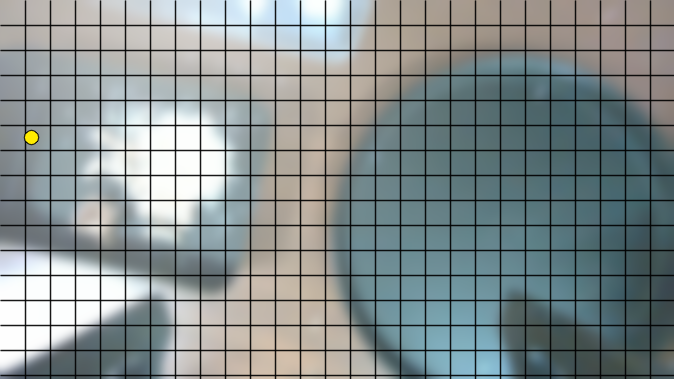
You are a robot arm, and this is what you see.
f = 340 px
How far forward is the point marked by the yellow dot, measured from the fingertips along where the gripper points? 273 millimeters.
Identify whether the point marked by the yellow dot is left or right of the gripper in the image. Left.
